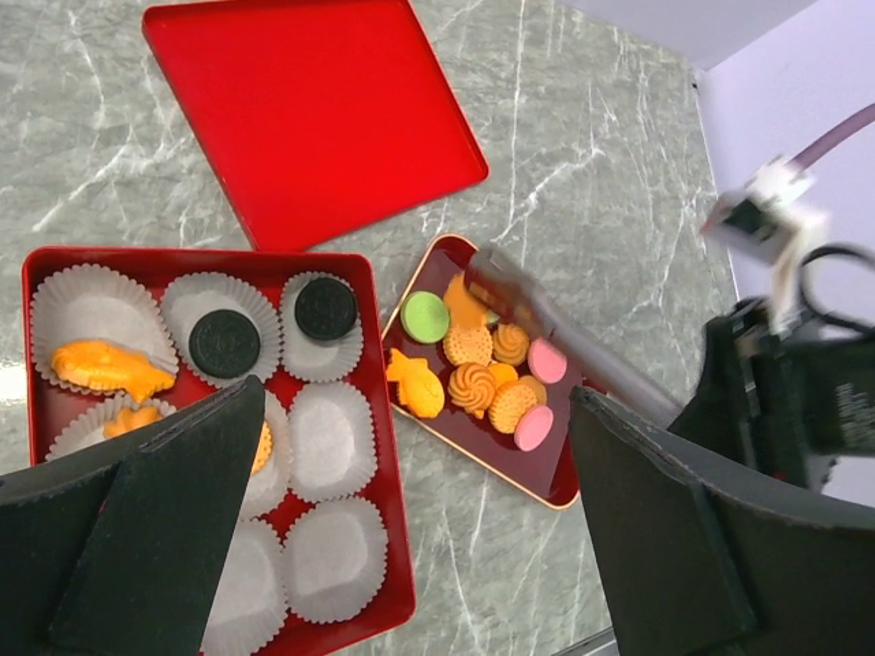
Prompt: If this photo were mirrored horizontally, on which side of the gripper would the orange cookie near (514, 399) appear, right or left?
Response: Left

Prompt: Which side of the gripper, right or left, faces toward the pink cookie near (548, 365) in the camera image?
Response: Right

